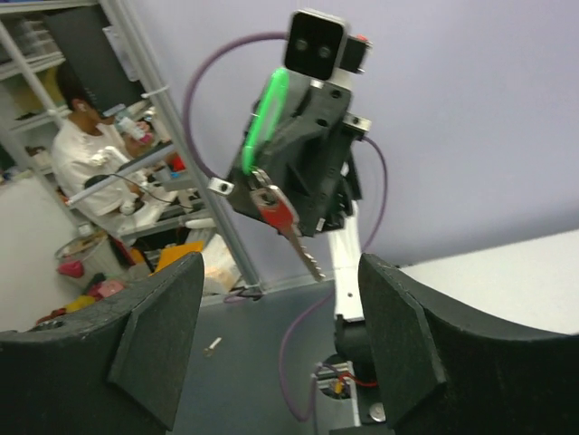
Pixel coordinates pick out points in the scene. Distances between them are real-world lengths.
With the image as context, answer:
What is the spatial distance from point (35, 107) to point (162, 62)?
2.351 m

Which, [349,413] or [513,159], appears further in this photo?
[513,159]

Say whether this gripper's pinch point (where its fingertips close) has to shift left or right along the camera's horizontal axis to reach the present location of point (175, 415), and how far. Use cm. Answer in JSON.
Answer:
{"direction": "left", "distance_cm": 3.3}

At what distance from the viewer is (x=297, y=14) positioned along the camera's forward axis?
243mm

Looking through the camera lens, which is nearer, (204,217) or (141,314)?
(141,314)

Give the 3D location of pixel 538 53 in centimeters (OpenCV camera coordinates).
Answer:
(43.4, -28.0, 60.8)

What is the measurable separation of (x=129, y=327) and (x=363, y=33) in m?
0.635

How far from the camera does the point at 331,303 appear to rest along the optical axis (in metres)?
0.811

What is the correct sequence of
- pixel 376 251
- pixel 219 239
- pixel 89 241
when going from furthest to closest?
pixel 89 241
pixel 219 239
pixel 376 251

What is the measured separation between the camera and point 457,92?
64.7 cm

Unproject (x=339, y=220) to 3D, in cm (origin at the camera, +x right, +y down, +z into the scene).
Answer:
(5.4, 0.5, 37.0)

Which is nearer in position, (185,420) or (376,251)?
(185,420)

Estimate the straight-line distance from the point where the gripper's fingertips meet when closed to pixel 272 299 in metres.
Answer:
0.753

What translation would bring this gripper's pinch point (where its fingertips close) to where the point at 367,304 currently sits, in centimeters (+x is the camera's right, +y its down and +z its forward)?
(3.3, 1.4, -1.6)

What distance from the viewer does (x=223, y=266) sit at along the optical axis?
0.935 metres

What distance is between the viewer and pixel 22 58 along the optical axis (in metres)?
2.101

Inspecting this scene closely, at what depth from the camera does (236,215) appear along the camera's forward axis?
80.3 centimetres

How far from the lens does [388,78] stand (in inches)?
25.03

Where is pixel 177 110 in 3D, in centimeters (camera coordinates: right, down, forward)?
(-20.9, -20.1, 67.5)

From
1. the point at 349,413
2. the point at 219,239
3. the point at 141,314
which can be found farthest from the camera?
the point at 219,239

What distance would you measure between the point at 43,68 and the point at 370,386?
2656mm

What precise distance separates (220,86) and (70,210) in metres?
2.511

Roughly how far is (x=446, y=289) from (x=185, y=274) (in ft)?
2.411

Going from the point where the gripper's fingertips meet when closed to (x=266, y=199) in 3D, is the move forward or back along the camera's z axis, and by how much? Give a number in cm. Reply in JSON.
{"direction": "forward", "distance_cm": 1.9}

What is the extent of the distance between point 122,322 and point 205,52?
63.3 centimetres

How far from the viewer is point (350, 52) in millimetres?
257

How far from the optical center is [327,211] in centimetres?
35.2
